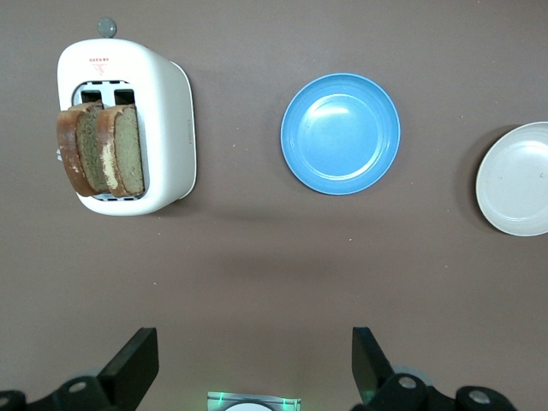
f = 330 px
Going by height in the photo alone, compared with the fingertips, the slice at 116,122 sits higher.
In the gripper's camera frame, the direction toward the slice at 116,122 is up.
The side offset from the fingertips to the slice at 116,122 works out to 16 cm to the left.
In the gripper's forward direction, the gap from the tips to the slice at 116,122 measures 21 cm.
